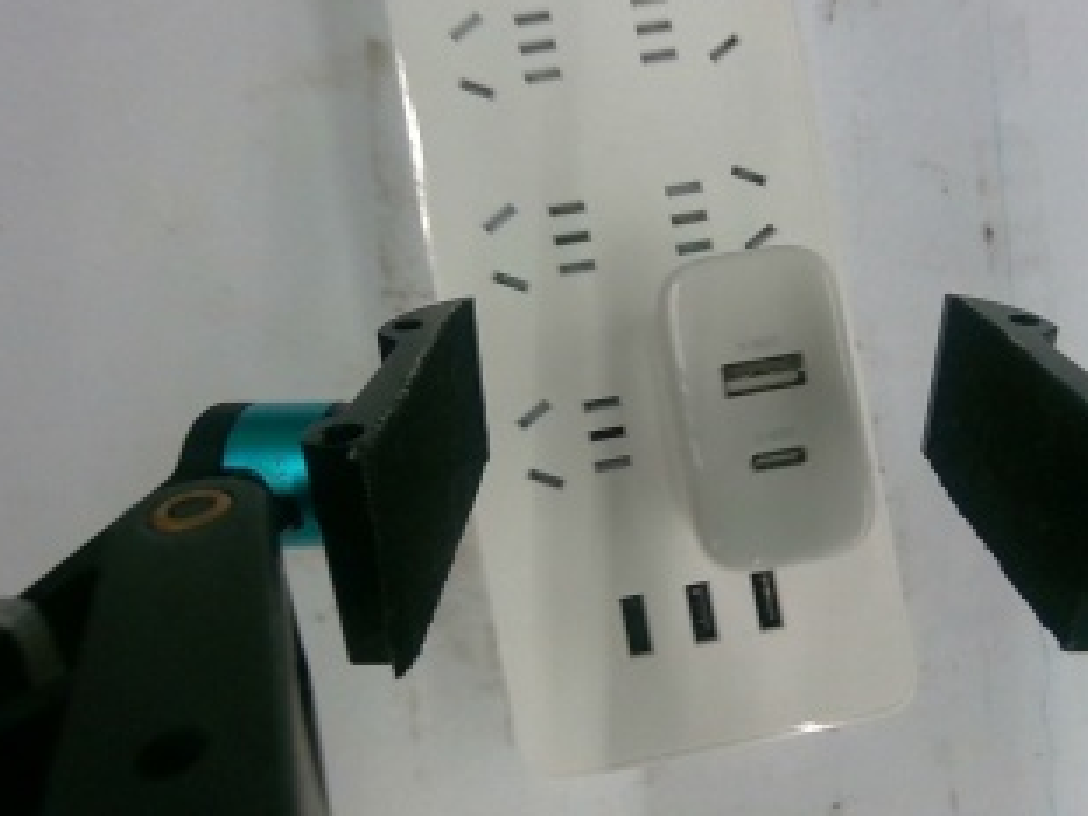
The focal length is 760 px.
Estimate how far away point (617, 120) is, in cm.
16.2
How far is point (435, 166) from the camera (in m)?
0.161
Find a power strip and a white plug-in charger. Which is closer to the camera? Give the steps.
Power strip: pixel (617, 159), depth ≈ 16.2 cm
White plug-in charger: pixel (774, 439), depth ≈ 11.2 cm
Depths: 11.2 < 16.2
Answer: white plug-in charger
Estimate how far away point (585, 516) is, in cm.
15.9
